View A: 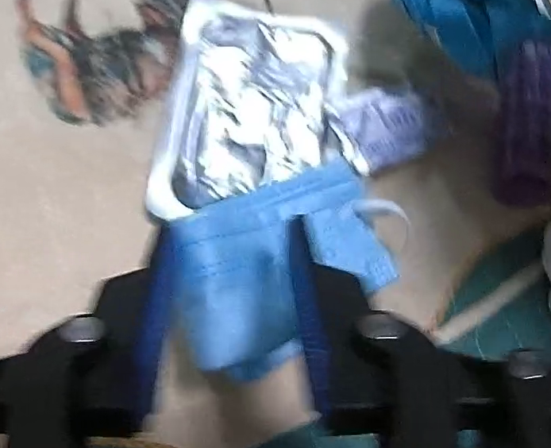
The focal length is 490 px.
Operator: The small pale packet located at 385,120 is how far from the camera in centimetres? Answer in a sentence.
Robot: The small pale packet located at 385,120 sits about 19.5cm away.
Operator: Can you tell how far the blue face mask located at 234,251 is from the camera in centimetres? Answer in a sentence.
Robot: That's 13.5cm.
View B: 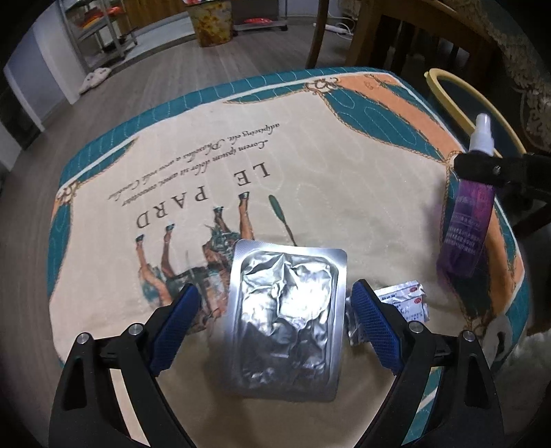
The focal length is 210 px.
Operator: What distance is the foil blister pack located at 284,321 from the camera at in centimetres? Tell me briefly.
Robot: 10.6cm from the camera.
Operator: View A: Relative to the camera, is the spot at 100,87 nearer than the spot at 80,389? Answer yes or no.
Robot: no
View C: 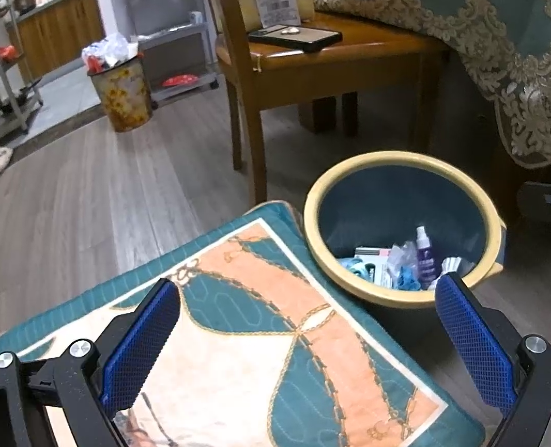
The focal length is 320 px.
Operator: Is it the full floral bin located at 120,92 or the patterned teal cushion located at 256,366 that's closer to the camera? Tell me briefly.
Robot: Looks like the patterned teal cushion.
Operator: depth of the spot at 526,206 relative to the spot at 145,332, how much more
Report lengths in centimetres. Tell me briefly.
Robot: 3.3cm.
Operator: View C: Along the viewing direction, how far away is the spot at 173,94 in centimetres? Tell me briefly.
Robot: 132.5cm, roughly.
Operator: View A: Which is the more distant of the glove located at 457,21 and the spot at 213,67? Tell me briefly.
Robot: Looks like the spot at 213,67.
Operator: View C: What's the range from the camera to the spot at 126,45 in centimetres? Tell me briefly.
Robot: Around 105.8cm.
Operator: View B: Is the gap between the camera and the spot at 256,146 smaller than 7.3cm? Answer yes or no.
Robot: no
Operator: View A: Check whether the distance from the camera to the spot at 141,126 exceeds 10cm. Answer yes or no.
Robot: yes
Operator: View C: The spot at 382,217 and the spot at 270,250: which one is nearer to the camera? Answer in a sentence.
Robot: Pretty sure it's the spot at 270,250.
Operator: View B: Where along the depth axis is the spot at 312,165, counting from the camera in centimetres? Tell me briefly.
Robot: Estimated at 15.9cm.
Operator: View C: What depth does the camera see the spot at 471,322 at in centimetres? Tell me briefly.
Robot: Depth: 8.2cm.
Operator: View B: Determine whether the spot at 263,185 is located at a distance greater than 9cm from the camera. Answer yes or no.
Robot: yes
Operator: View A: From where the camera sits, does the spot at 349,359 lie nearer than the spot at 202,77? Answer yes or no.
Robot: yes
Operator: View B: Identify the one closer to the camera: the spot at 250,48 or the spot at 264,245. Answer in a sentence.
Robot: That would be the spot at 264,245.
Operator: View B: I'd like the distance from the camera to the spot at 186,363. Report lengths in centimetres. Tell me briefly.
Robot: Maybe 10.5cm.
